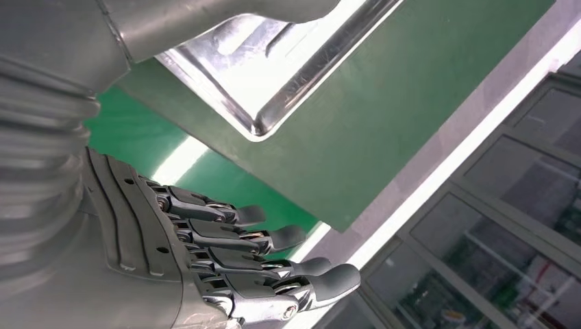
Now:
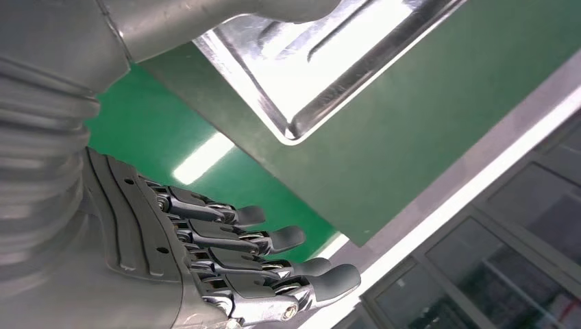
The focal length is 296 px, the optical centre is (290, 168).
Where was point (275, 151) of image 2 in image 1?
[245, 147]
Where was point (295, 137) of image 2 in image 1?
[262, 133]
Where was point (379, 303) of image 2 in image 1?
[370, 283]
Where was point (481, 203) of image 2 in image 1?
[459, 179]
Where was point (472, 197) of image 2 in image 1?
[450, 173]
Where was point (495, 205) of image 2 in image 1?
[471, 179]
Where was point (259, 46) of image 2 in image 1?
[214, 45]
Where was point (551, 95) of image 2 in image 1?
[515, 69]
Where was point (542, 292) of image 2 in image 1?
[519, 256]
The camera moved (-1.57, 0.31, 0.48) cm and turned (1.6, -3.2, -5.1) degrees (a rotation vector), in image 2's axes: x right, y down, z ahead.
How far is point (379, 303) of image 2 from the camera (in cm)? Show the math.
Same point in image 1: (370, 283)
Lens distortion: small
With the camera's turn undone = (370, 283) rotated by (-1.6, 3.2, 5.1) degrees = (378, 302)
Parallax in x = 378 - 379 = -1 px, too small to triangulate
Depth ≈ 256.7 cm
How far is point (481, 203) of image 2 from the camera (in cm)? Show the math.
Same point in image 1: (459, 179)
Lens distortion: small
With the camera's turn undone = (459, 179) rotated by (-1.6, 3.2, 5.1) degrees = (480, 204)
Parallax in x = 480 - 481 = -1 px, too small to triangulate
Depth ≈ 258.2 cm
